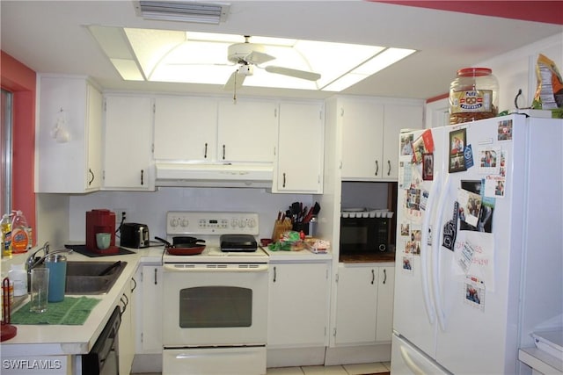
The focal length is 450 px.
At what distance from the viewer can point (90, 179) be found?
320 centimetres

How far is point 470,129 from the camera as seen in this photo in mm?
1852

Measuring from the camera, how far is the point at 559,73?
1.88 meters

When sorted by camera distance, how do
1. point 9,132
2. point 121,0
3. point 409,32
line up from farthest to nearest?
1. point 9,132
2. point 409,32
3. point 121,0

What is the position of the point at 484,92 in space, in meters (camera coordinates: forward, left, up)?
(2.06, -0.94, 0.44)

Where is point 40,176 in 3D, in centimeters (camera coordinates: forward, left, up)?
(296, 160, 7)

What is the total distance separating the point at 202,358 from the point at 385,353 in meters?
1.48

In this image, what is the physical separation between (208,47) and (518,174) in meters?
2.21

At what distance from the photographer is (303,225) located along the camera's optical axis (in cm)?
390

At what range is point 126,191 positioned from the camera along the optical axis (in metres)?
3.78

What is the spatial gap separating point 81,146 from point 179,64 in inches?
35.2

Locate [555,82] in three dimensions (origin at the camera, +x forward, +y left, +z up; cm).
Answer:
(183, -112, 43)

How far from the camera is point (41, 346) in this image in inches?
64.9

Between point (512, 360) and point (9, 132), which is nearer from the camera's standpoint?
point (512, 360)

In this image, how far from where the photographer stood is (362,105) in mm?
3500

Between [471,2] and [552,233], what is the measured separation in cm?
93

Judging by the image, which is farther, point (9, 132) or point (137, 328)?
point (137, 328)

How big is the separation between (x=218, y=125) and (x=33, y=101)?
1.29 metres

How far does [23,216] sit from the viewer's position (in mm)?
2699

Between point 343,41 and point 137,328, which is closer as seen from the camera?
point 343,41

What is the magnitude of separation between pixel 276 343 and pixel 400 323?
131cm

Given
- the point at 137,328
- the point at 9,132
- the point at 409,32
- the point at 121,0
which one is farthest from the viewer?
the point at 137,328

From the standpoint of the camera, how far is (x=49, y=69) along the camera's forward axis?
9.32 ft
